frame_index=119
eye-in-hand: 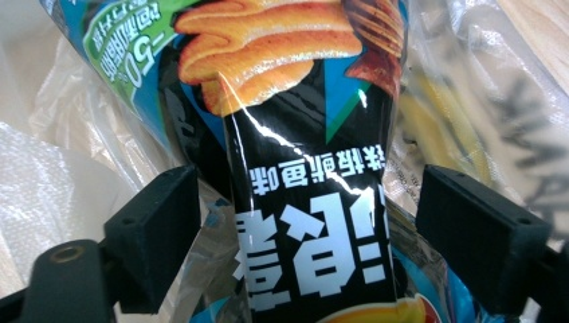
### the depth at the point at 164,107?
About 9.3 centimeters.

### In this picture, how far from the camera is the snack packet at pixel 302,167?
About 7.1 centimeters.

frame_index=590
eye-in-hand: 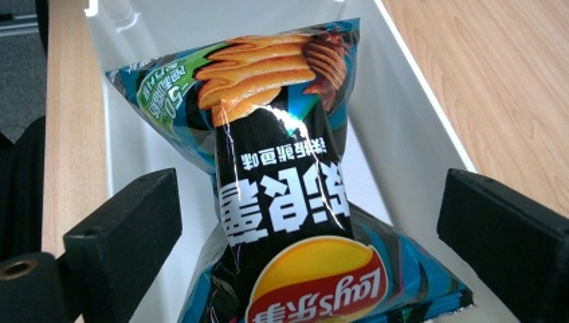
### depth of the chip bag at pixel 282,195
About 10.9 centimeters.

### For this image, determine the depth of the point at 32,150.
About 28.4 centimeters.

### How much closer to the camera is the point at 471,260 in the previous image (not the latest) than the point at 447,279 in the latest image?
7.6 centimeters.

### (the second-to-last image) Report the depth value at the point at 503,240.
About 6.3 centimeters.

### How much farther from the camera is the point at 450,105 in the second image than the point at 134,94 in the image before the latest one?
16.7 centimeters.

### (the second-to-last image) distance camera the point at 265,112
About 7.3 centimeters.

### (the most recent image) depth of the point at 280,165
About 11.1 centimeters.

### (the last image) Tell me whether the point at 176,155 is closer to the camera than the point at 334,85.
No.

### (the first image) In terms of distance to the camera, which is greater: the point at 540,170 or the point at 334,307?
The point at 540,170.

